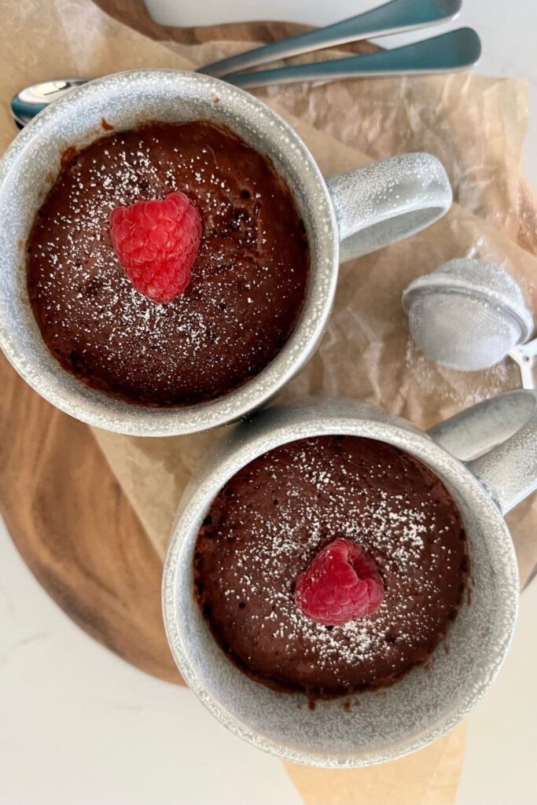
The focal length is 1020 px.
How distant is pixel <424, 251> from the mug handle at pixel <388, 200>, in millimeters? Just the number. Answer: 66
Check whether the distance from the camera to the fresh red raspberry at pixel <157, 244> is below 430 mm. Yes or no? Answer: yes
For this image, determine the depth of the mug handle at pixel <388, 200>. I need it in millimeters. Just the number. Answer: 274
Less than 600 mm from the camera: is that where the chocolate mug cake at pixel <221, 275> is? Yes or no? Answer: yes
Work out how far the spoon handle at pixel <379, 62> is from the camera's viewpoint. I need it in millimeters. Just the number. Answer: 327
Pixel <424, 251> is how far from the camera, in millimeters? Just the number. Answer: 337
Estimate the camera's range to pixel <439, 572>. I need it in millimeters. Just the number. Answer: 296
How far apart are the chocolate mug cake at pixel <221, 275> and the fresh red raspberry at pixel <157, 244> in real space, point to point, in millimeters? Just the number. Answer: 31
